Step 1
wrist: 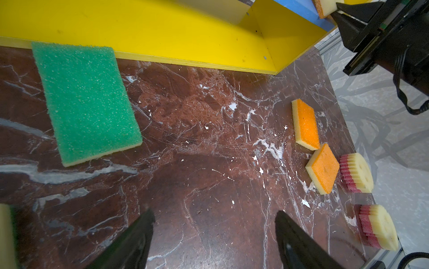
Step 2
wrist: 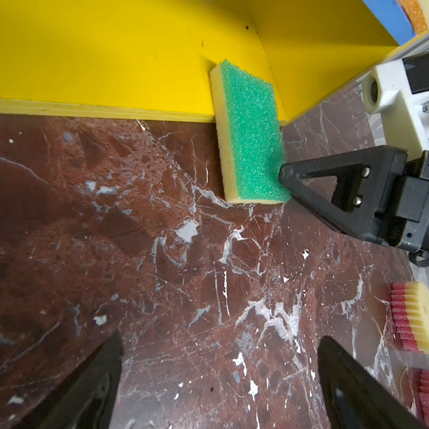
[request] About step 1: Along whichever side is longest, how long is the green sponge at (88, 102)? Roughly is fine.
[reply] 5 inches
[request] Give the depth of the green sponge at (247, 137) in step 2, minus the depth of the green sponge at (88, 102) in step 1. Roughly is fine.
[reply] 2 inches
